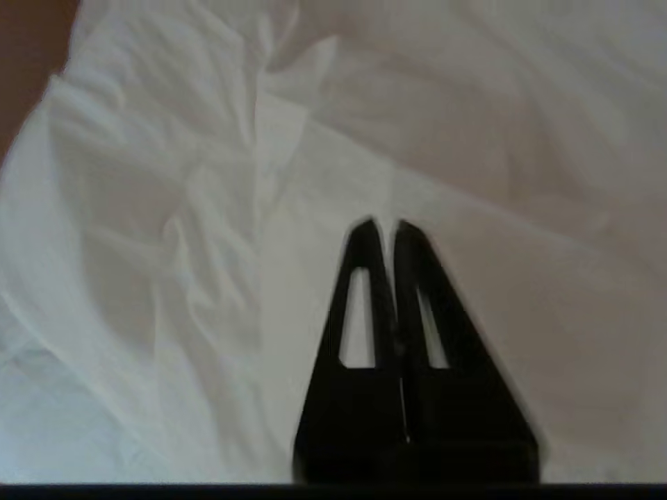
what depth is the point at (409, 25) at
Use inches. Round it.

14

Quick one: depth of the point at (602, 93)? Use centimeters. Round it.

27

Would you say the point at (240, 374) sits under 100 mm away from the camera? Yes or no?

no

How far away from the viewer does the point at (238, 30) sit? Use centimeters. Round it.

38

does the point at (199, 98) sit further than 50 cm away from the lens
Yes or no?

no

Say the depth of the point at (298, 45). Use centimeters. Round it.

37

